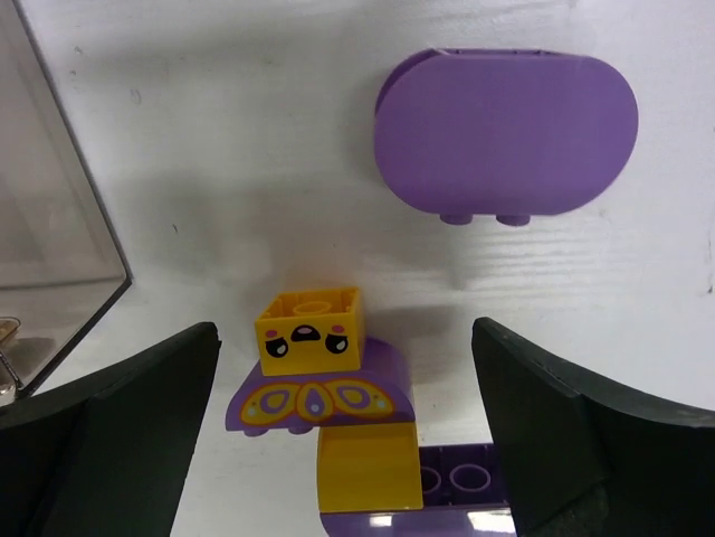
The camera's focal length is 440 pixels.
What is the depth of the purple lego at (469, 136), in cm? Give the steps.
True span ≈ 6.2 cm
Edges: (374, 135), (635, 139)
Apparent span = √((635 - 374)² + (139 - 135)²) = 261 px
Depth = focal length × true span / apparent span = 440 × 6.2 / 261 = 10.5 cm
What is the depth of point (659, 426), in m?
0.06
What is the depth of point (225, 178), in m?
0.15
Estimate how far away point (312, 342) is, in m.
0.14
